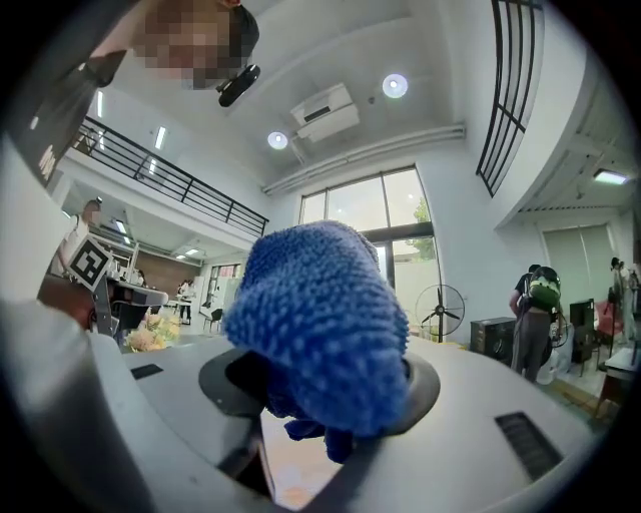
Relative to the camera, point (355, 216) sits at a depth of 3.76 metres.
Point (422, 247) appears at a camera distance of 2.76 metres.
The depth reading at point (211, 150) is 3.38 metres.
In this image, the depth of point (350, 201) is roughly 3.99 metres.
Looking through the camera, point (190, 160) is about 2.94 metres away.
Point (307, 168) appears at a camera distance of 4.08 metres.
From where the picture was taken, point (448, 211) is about 2.43 metres away.
